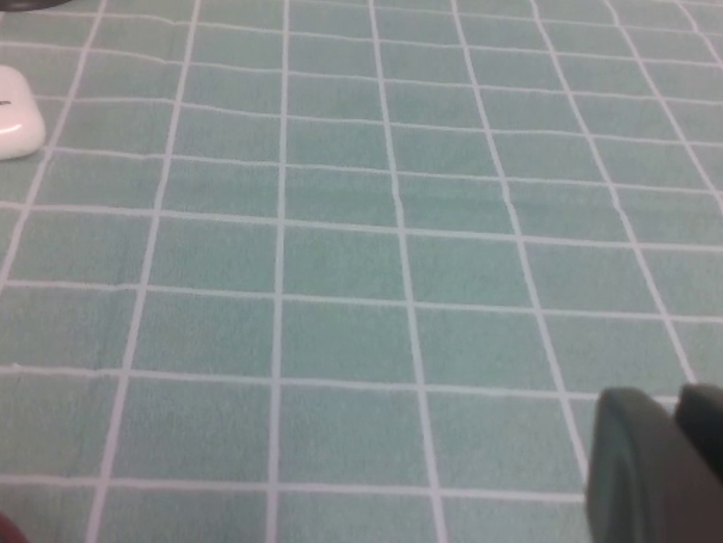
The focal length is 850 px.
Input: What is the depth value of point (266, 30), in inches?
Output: Around 21.3 in.
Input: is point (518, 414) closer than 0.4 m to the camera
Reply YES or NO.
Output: YES.
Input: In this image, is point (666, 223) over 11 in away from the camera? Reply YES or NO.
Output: YES.
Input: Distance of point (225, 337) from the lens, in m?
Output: Around 0.329 m.
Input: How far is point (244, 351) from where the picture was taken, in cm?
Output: Around 32.5 cm.
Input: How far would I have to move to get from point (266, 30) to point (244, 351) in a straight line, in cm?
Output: Around 28.3 cm.
